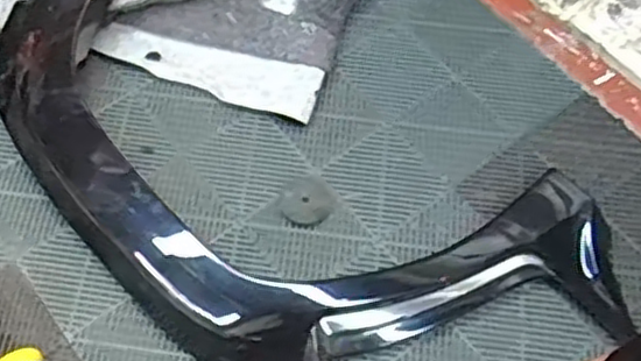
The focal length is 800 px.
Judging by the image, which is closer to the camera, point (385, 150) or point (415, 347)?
point (415, 347)

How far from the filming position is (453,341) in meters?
1.433

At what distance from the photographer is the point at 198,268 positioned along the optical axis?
1.382m

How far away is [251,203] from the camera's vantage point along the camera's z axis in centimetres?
153.7

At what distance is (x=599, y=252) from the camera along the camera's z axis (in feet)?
4.872

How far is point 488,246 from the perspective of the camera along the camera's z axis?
153.8 cm

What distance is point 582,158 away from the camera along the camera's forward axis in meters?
1.577

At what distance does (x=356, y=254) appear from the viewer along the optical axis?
4.955ft

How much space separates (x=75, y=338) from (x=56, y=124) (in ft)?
1.258

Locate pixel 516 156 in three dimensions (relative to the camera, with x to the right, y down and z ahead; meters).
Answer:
(0.380, -0.046, 1.584)

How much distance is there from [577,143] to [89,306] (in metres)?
0.980

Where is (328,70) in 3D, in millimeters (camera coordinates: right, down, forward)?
(14, -224, 1633)

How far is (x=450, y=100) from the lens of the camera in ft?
5.370

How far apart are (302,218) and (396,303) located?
0.235 metres

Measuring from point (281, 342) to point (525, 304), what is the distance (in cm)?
44.2

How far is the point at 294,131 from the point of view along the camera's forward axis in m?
1.592

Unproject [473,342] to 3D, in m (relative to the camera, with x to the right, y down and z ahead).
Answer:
(0.269, 0.288, 1.434)

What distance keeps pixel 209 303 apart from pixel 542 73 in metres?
0.822

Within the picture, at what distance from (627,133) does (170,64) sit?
92.0 cm

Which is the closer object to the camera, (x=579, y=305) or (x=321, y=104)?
(x=579, y=305)
